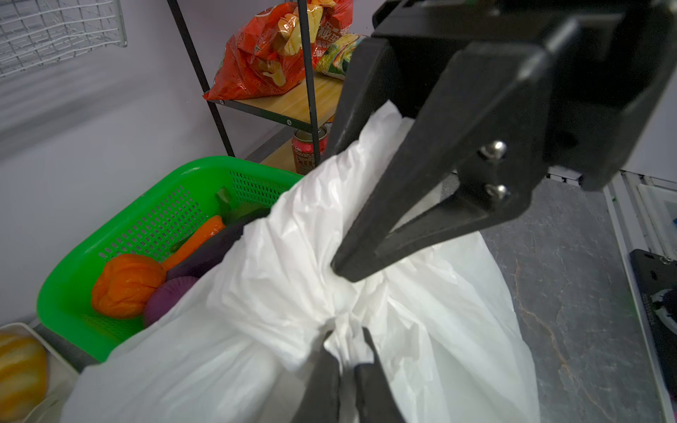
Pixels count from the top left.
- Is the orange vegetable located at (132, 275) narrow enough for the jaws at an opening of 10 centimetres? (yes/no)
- yes
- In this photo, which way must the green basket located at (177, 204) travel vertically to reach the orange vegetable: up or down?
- down
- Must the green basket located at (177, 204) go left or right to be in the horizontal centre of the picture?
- right
